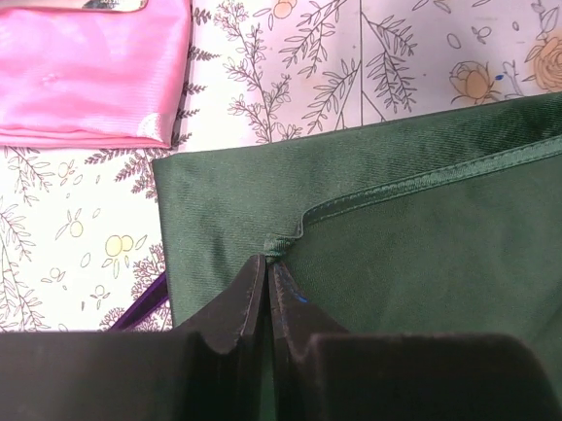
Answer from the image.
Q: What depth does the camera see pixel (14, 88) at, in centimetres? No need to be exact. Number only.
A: 20
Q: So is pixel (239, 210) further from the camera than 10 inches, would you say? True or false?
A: false
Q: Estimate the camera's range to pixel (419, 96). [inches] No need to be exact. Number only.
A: 7
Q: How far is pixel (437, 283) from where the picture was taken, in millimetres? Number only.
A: 161
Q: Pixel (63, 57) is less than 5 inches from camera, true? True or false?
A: false
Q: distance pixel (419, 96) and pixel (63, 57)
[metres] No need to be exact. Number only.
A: 0.19
